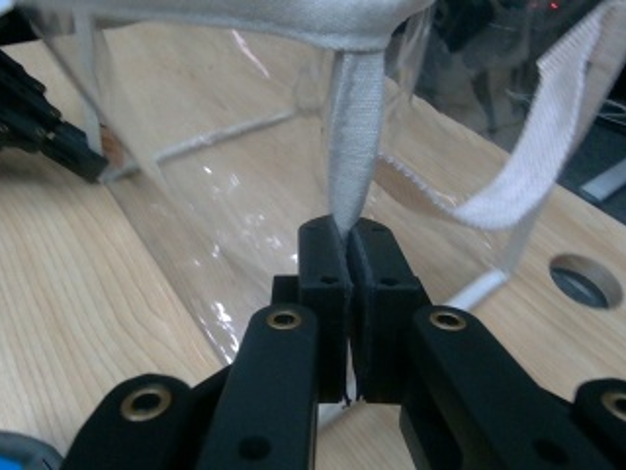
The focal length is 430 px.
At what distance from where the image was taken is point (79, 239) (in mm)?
285

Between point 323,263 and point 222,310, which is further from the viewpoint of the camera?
point 222,310

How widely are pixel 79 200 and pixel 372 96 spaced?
289mm

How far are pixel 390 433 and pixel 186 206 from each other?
8.01 inches

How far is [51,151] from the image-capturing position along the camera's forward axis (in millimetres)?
293

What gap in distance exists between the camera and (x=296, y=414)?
0.175ft

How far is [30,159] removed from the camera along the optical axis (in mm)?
335

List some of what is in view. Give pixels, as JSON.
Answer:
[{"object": "loose white strap", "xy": [552, 147]}]

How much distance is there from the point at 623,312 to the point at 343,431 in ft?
0.696

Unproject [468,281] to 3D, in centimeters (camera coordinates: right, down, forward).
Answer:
(10.6, 3.2, 29.5)

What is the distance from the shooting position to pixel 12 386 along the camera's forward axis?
0.702 feet

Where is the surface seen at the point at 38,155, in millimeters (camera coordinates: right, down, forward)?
(-226, -65, 340)

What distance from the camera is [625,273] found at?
0.316m

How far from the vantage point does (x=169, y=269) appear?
10.84 inches

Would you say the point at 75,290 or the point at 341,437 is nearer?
the point at 341,437

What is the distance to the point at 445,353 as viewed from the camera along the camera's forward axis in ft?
0.208

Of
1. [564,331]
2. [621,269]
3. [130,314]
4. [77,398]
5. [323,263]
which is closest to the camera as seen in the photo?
[323,263]

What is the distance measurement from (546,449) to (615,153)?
74.93 inches
